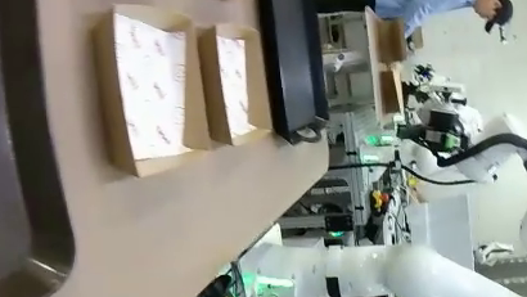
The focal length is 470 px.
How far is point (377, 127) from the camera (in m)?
2.759
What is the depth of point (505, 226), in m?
4.290
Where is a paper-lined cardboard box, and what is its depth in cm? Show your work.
Position in the image: (238, 45)
Edge pixels: (227, 25), (242, 142)
Span in the image = sqrt((242 - 227)^2 + (142 - 25)^2) = 118 px
True span ≈ 15.8 cm
Distance = focal length * true span / span in the image = 470 * 15.8 / 118 = 62.9 cm
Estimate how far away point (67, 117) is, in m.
0.320
